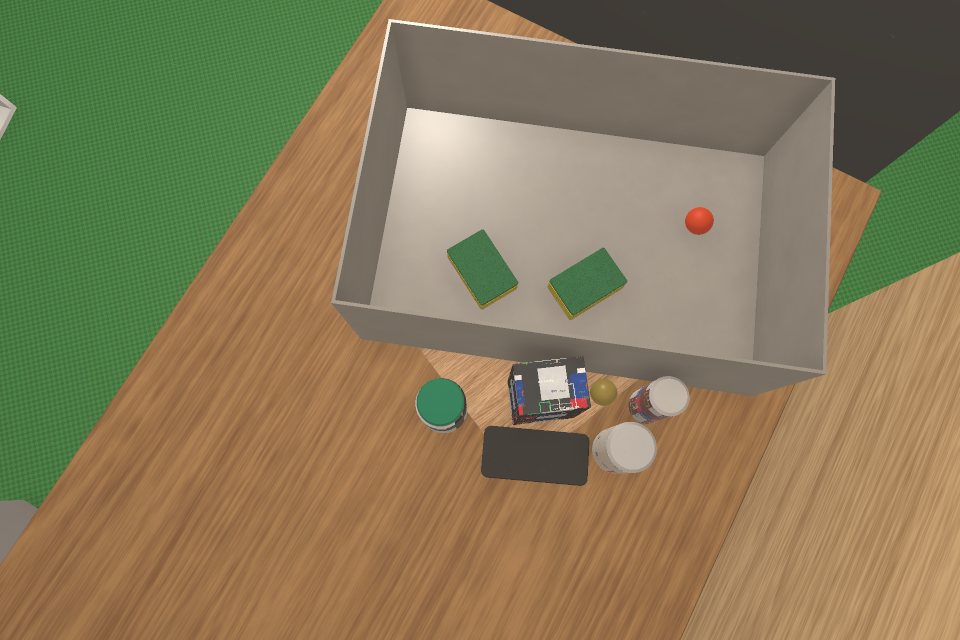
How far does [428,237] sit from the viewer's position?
1074mm

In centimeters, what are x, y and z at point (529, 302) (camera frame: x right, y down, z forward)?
(7.7, -2.7, 105.1)

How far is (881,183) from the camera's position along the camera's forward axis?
80.49 inches

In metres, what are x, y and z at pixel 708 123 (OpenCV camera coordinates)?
(0.350, -0.301, 1.040)

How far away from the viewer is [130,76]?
2.113m

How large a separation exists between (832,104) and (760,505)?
0.843 metres

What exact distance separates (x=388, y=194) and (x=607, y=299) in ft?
1.250

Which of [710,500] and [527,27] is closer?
[710,500]

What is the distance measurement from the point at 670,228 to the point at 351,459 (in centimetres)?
61.0

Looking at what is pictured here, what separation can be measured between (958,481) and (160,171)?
6.788 feet

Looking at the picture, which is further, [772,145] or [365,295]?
[772,145]

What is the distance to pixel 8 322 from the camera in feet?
6.345

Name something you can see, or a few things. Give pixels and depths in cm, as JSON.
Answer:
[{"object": "can", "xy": [624, 448], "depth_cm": 88.4}, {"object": "box", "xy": [548, 390], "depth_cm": 86.3}]

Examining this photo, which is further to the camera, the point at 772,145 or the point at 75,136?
the point at 75,136

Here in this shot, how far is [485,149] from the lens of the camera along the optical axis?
43.66 inches

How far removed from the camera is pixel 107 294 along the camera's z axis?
1.954 metres

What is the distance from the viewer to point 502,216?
3.552 feet

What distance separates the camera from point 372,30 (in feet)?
3.811
